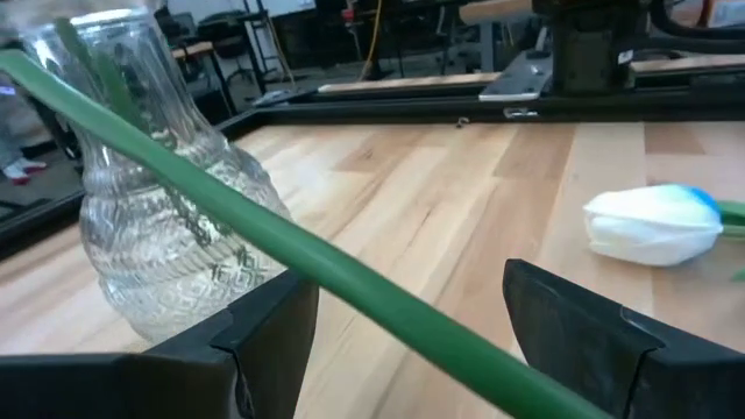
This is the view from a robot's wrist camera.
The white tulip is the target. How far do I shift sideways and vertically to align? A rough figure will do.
right: 0.10 metres, up: 0.00 metres

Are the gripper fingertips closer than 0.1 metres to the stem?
yes

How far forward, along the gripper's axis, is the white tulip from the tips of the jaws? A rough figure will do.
0.04 metres

